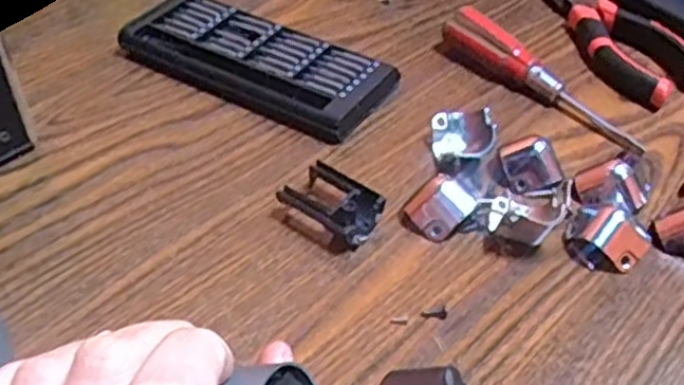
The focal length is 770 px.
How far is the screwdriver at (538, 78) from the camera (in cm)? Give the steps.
Opposite edges: (449, 18), (643, 153)
Physical span across the line of sight ≈ 13.7 cm
Span in the image = √((643 − 449)² + (153 − 18)²) = 236 px
Depth = focal length × physical span ÷ span in the image = 770 × 13.7 ÷ 236 = 44.7 cm
